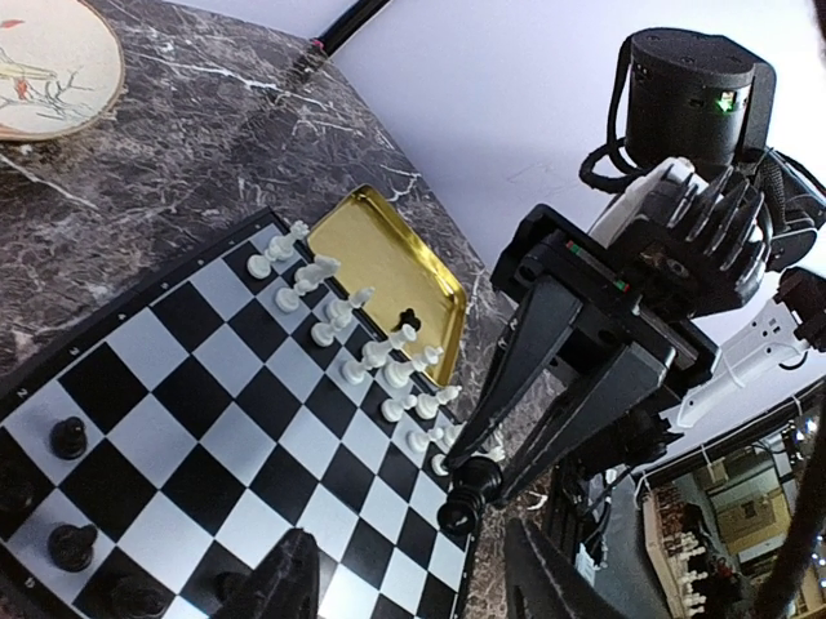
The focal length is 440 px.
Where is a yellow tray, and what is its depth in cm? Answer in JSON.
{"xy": [363, 232], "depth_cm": 42.7}
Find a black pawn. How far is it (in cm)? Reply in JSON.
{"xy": [70, 542], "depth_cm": 11.3}
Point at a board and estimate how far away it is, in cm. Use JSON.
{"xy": [230, 432], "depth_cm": 19.7}
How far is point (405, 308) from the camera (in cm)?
41.6
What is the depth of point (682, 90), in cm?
13.7
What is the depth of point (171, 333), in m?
0.199
